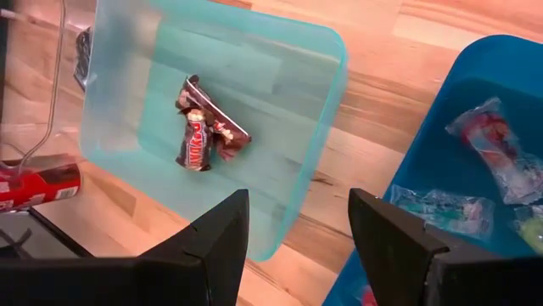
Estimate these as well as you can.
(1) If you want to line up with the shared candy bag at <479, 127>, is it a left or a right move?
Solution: My answer: right.
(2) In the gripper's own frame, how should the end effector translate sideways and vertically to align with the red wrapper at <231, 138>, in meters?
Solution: Move the gripper 0.06 m to the left and 0.03 m down.
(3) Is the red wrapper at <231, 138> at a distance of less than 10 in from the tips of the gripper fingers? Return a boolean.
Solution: true
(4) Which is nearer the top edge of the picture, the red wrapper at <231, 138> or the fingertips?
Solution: The red wrapper at <231, 138> is closer to the top edge than the fingertips.
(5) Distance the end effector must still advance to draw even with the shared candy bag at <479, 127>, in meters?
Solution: 0.10 m from the fingertips.
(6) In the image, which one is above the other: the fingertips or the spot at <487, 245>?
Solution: In the image, the fingertips are above the spot at <487, 245>.
